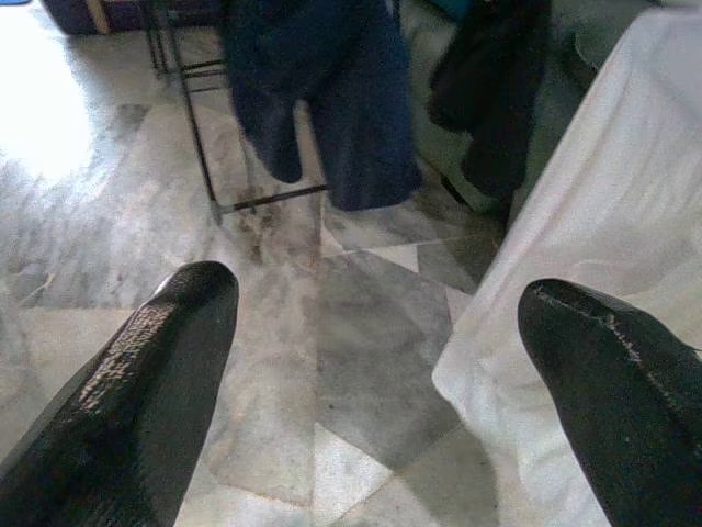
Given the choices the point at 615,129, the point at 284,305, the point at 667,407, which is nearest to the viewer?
the point at 667,407

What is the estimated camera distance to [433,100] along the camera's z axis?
814 millimetres

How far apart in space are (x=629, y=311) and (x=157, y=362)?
0.075 m

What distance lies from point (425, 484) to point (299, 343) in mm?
350

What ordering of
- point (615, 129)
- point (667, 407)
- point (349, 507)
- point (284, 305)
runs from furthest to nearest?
point (284, 305)
point (349, 507)
point (615, 129)
point (667, 407)

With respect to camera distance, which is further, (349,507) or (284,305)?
(284,305)

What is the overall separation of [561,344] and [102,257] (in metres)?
1.123

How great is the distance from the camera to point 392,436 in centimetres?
80.8

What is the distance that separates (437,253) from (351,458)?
55.7 cm

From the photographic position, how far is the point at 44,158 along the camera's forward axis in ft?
4.112

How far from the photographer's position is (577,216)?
1.298 ft

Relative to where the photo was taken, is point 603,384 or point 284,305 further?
point 284,305

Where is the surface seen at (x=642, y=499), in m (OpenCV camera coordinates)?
(0.042, 0.035, 0.065)

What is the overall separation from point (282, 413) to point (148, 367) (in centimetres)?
80.4

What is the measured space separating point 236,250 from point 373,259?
33.0 cm

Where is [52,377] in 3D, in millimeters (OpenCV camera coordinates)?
(-568, 217, 832)

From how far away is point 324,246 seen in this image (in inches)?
43.62

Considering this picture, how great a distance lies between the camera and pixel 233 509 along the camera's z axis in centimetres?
70.9

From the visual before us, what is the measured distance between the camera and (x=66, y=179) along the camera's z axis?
47.28 inches

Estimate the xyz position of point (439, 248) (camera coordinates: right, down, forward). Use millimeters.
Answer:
(212, -32, 1151)

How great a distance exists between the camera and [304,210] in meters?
1.195

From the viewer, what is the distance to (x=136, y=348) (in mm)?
65

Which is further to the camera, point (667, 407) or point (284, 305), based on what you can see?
point (284, 305)
